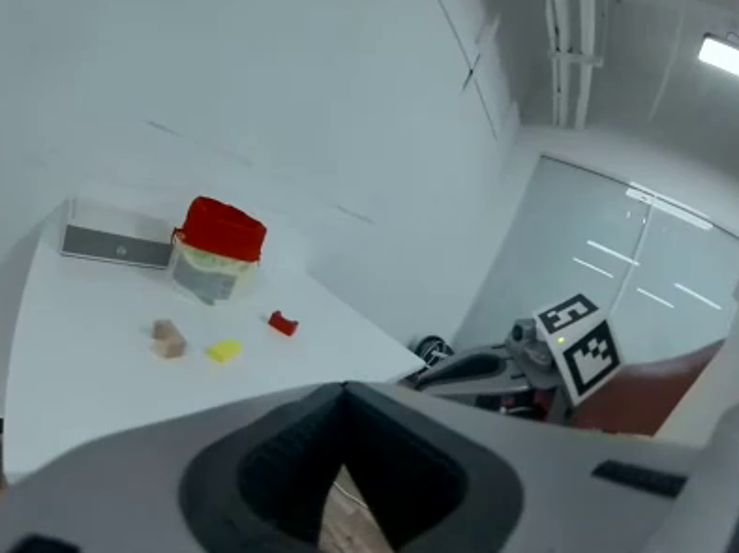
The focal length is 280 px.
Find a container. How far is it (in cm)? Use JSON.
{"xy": [218, 240], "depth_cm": 53.1}
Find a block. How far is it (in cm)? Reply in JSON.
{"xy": [222, 351], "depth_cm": 43.2}
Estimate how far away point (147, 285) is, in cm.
50.3
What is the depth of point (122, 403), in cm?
25.6
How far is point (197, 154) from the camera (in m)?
0.669
